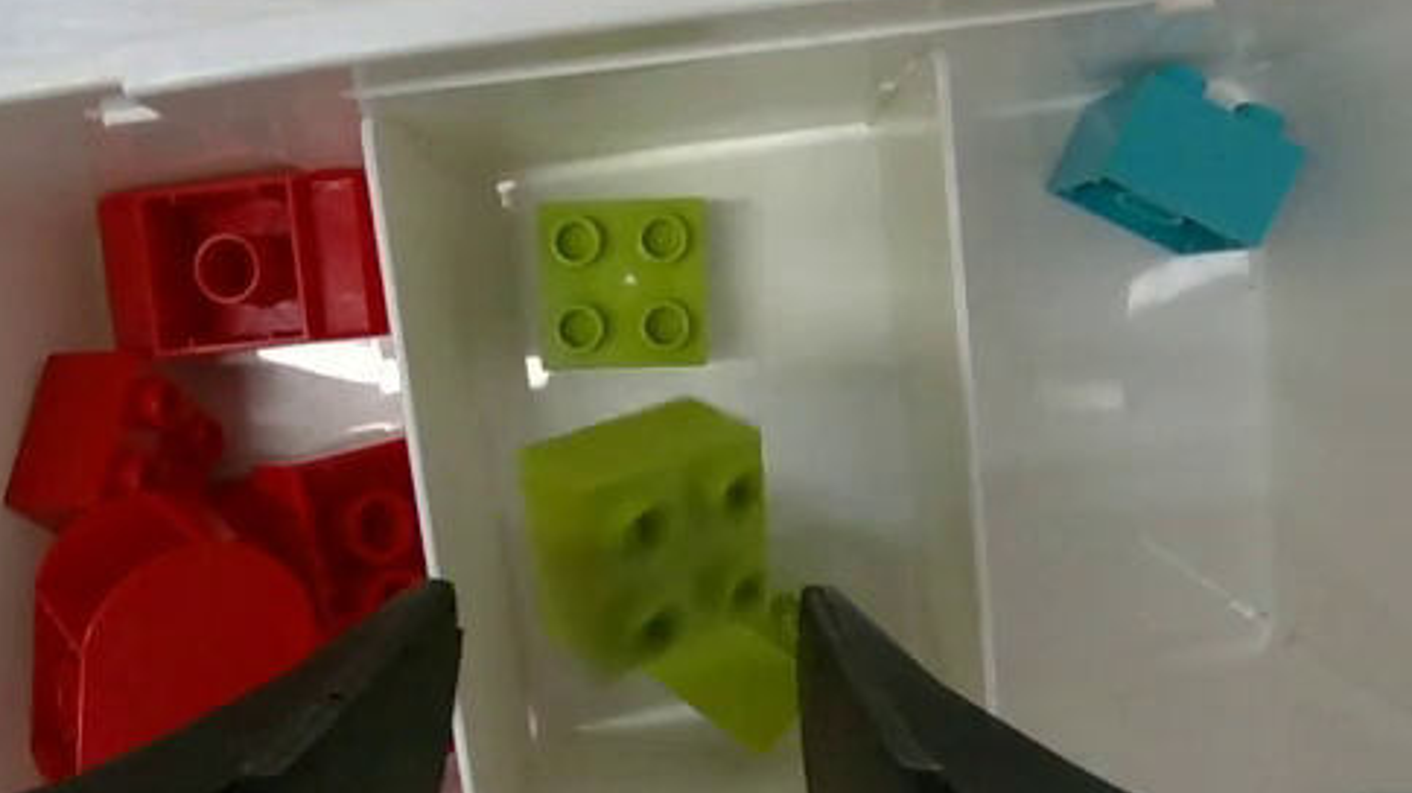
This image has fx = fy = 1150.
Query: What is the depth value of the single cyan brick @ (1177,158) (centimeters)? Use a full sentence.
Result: The distance from the camera to the single cyan brick @ (1177,158) is 19.9cm.
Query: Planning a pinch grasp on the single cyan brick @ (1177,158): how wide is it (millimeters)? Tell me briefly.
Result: The true width of the single cyan brick @ (1177,158) is 39mm.
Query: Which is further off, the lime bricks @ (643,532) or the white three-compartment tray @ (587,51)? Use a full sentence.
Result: Of the lime bricks @ (643,532) and the white three-compartment tray @ (587,51), the more remote from the camera is the lime bricks.
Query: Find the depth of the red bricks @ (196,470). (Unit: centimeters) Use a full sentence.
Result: Looking through the camera, the red bricks @ (196,470) is about 22.3cm away.
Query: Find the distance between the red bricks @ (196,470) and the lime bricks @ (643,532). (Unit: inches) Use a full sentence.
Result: The 3D distance between the red bricks @ (196,470) and the lime bricks @ (643,532) comes to 3.5in.
